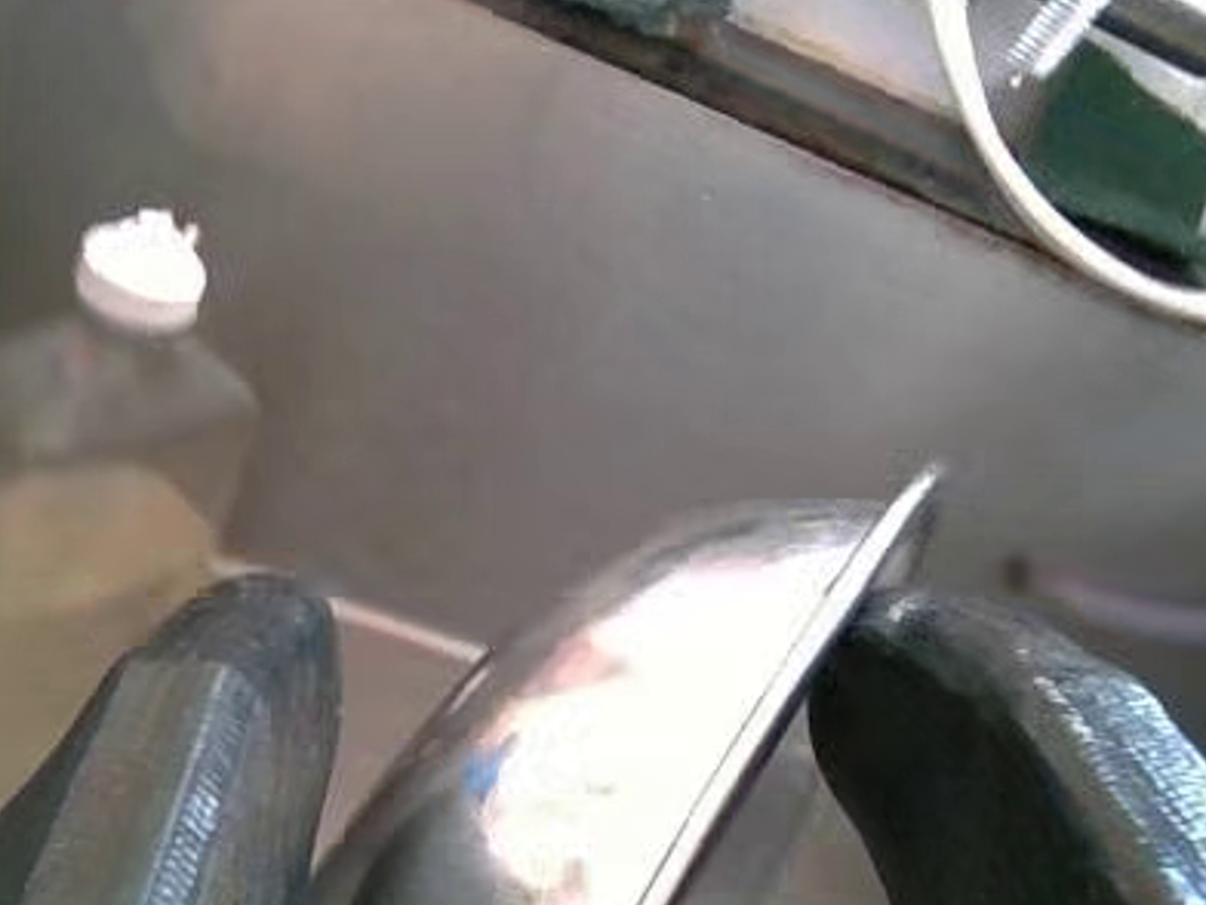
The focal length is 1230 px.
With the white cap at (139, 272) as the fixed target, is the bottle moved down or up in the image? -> up
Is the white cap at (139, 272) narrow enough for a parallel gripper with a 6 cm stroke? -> yes
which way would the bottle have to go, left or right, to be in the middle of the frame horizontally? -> right
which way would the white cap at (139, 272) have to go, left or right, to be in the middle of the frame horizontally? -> right
